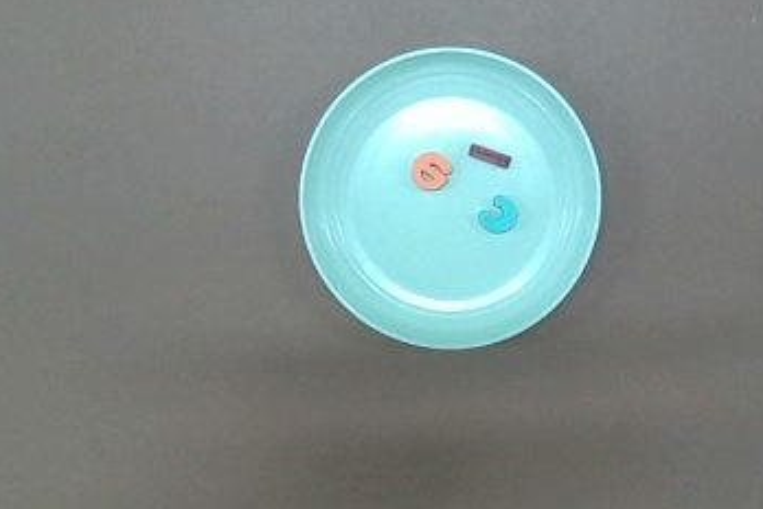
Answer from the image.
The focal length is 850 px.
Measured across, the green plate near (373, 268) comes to 19.8 cm.
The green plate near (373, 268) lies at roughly 58.2 cm from the camera.
